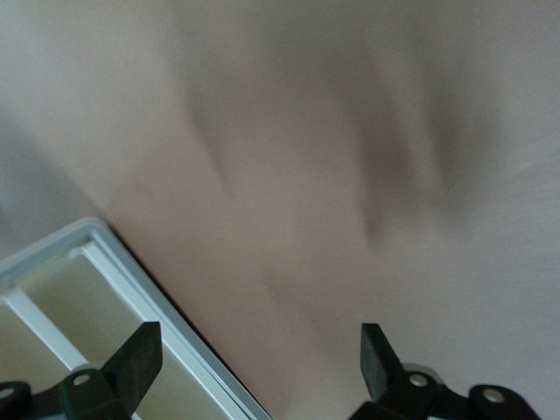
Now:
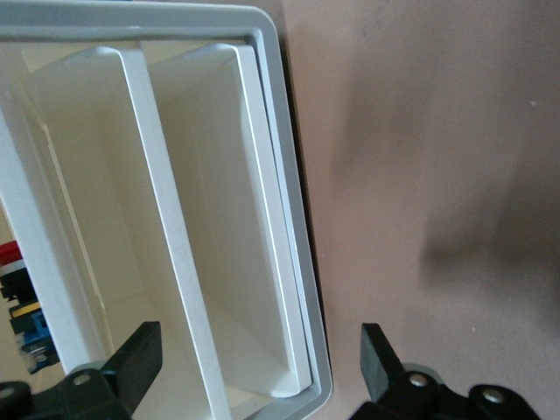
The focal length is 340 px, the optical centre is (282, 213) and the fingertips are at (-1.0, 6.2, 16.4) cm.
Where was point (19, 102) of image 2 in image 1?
out of view
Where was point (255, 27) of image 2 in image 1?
[90, 228]
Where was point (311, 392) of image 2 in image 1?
out of view
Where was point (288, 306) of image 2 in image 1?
[212, 391]
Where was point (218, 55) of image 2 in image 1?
[74, 260]
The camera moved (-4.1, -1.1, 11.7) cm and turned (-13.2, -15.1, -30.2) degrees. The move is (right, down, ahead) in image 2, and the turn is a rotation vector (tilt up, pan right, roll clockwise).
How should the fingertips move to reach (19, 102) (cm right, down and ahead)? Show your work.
Same point in image 1: out of view, so can't triangulate
Depth by eye ≈ 16.5 cm
Right of the camera = (x − centre x) × depth / focal length = (19 − 282) × 16.5 / 340 = -12.8 cm
Down from the camera = (y − centre y) × depth / focal length = (102 − 213) × 16.5 / 340 = -5.4 cm
Offset = (right, down, depth) − fingertips = (-12.8, -5.4, 16.5) − (-1.0, 6.2, 16.4) = (-11.8, -11.6, 0.1) cm
Would the fingertips close on that exact spot? no
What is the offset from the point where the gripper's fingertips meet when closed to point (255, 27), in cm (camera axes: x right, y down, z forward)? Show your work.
Same point in image 1: (90, 228)
Lens distortion: small
Without the rotation = (90, 228) rotated by (13.2, 15.1, 30.2) degrees = (223, 83)
Shift in y = 83 − 27 = 56 px
Pixels from centre = 83 − 213 = -130 px
Depth = (focal length × move down − pixels from centre × move ahead) / shift = (340 × (-1.1) − (-130) × 11.7) / 56 = (-374 − (-1521)) / 56 = 1147 / 56 = 20.5 cm
Right of the camera = (x − centre x) × depth / focal length = (255 − 282) × 20.5 / 340 = -1.6 cm
Down from the camera = (y − centre y) × depth / focal length = (27 − 213) × 20.5 / 340 = -11.2 cm
Offset = (right, down, depth) − fingertips = (-1.6, -11.2, 20.5) − (-1.0, 6.2, 16.4) = (-0.6, -17.4, 4.1) cm
Would the fingertips close on that exact spot? no
